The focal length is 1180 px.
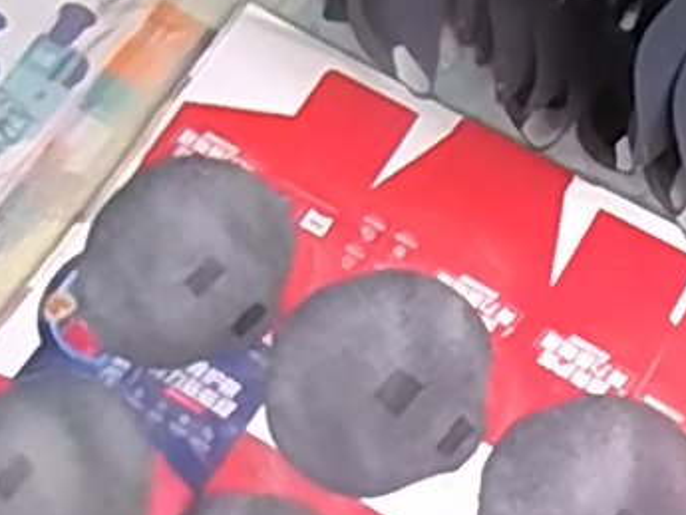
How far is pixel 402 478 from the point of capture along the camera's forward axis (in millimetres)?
766

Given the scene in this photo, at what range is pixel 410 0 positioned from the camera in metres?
0.80

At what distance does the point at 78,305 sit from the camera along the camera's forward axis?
85.5 centimetres

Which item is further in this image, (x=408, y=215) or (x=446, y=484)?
(x=408, y=215)

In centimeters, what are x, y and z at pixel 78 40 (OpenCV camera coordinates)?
(-19.8, -16.6, 94.2)

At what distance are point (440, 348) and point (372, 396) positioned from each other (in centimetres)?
5.5

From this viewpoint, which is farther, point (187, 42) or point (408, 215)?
point (187, 42)

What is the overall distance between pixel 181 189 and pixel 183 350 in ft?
0.37

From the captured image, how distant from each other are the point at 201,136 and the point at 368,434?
25.5 cm

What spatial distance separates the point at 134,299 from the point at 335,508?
0.20m

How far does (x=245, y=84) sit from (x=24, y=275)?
0.21m

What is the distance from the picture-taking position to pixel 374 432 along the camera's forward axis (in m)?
0.78

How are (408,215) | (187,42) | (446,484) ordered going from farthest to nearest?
(187,42) > (408,215) > (446,484)

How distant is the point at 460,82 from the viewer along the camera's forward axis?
0.87 m

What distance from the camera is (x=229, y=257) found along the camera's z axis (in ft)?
2.77

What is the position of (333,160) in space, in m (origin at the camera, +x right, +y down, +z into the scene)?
(-0.006, -0.070, 0.856)

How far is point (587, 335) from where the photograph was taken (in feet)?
2.55

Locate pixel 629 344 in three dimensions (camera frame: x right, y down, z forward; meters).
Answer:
(0.190, 0.058, 0.769)

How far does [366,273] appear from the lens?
82.2cm

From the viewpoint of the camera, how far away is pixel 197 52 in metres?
0.91

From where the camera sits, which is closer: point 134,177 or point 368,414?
point 368,414

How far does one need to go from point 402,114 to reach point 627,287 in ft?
0.68

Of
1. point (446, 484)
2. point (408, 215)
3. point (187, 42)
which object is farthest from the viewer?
point (187, 42)
